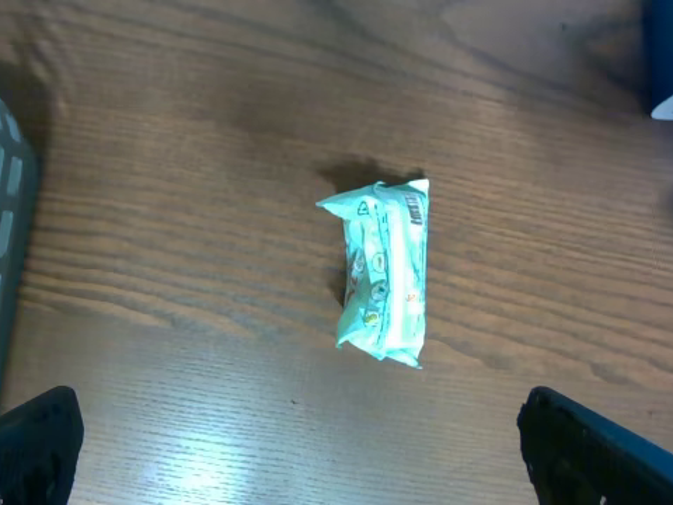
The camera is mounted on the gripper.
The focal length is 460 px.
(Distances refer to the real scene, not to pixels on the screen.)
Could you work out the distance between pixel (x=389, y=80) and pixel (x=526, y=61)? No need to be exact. 11 cm
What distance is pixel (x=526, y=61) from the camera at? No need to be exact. 35 cm
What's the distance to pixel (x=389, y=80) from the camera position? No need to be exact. 34 cm
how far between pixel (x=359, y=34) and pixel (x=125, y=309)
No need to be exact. 26 cm
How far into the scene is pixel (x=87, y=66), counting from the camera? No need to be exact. 31 cm
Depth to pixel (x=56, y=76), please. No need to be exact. 30 cm
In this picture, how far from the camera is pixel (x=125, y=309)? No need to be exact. 30 cm
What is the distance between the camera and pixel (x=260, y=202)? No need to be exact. 32 cm
